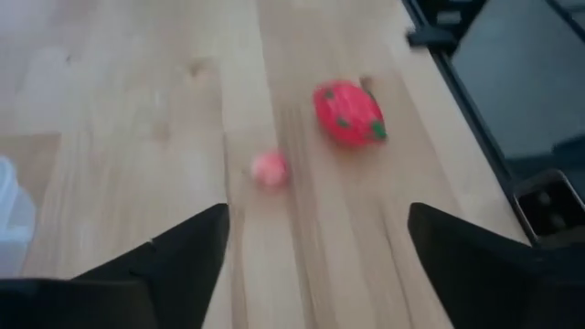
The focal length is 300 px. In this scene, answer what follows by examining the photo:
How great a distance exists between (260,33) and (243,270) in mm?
266

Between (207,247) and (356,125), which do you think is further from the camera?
(356,125)

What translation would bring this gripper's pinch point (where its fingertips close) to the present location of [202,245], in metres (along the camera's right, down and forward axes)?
(-0.036, 0.003, -0.027)

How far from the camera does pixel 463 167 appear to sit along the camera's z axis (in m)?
0.260

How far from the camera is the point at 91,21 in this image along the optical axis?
0.341 m

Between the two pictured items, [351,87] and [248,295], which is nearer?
[248,295]

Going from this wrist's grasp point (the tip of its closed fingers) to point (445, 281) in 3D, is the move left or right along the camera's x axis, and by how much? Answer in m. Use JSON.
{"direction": "right", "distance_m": 0.034}

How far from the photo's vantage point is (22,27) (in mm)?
330

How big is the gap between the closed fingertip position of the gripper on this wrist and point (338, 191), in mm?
136

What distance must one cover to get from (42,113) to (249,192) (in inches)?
8.36

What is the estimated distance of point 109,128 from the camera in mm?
266

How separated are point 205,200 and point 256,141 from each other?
0.226ft

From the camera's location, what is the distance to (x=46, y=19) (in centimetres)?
33.9

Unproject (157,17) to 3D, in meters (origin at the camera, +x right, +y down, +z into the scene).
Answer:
(-0.164, -0.178, 0.350)

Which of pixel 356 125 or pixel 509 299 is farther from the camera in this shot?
pixel 356 125

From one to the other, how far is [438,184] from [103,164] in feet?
0.930

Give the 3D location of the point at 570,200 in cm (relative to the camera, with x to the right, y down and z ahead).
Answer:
(18.4, 2.2, 19.6)

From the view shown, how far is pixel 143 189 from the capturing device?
23.7cm

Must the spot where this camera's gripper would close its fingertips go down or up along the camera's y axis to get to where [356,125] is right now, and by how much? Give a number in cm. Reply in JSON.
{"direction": "up", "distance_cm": 5.1}

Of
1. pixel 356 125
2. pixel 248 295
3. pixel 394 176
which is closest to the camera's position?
pixel 248 295

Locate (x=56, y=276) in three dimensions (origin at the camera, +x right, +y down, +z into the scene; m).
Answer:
(-0.165, 0.076, 0.202)

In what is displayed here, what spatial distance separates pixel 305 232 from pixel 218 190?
7.8cm

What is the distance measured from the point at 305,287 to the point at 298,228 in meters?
0.043

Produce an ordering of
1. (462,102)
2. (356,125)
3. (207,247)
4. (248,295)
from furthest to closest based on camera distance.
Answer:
(462,102) → (356,125) → (248,295) → (207,247)

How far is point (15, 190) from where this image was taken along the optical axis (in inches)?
7.40

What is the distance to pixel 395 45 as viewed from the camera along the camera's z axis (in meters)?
0.342

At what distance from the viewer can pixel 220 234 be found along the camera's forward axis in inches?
3.82
